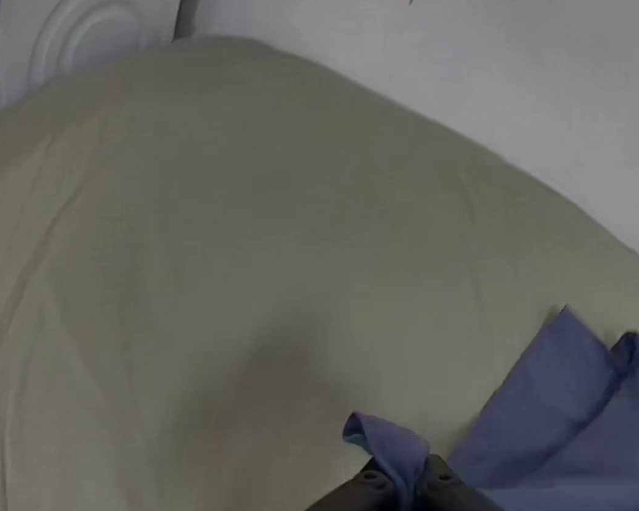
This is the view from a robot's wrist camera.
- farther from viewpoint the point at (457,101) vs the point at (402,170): the point at (457,101)
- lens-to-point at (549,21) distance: 24 inches
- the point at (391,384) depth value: 9 inches
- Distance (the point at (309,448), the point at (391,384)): 3 inches
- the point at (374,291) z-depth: 12 inches
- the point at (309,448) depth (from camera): 8 inches
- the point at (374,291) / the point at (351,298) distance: 1 inch
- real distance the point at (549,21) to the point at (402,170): 24 inches
